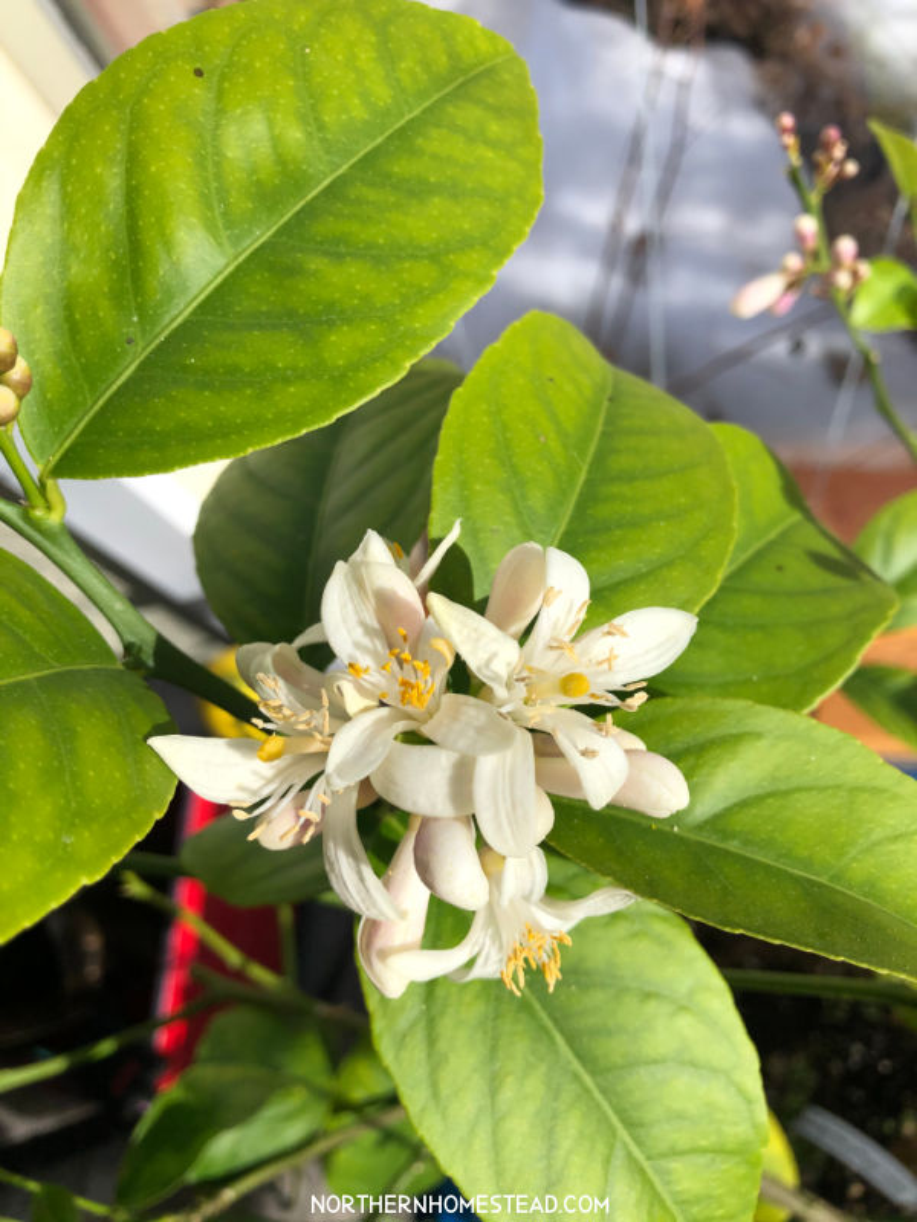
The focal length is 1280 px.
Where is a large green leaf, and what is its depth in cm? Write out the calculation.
Location: (584, 472)
Opposite edges: (459, 390), (722, 564)
Span in pixels = √((722 - 459)² + (564 - 390)²) = 315 px
Physical span ≈ 5.8 cm
Distance from the camera = focal length × physical span / span in pixels = 1280 × 5.8 / 315 = 23.6 cm
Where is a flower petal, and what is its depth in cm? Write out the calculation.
Location: (399, 931)
Opposite edges: (381, 992), (416, 828)
Span in pixels = √((416 - 381)² + (992 - 828)²) = 168 px
Physical span ≈ 2.7 cm
Distance from the camera = focal length × physical span / span in pixels = 1280 × 2.7 / 168 = 20.6 cm
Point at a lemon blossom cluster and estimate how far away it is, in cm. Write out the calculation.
Location: (445, 749)
Opposite edges: (243, 817), (693, 630)
Span in pixels = √((693 - 243)² + (817 - 630)²) = 487 px
Physical span ≈ 7.6 cm
Distance from the camera = focal length × physical span / span in pixels = 1280 × 7.6 / 487 = 20.0 cm
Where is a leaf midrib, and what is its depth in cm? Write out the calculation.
Location: (248, 254)
Opposite edges: (42, 465), (509, 52)
Span in pixels = √((509 - 42)² + (465 - 52)²) = 623 px
Physical span ≈ 10.2 cm
Distance from the camera = focal length × physical span / span in pixels = 1280 × 10.2 / 623 = 21.0 cm
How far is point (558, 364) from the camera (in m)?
0.249
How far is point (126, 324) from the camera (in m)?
0.210
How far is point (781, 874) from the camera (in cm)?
20.4
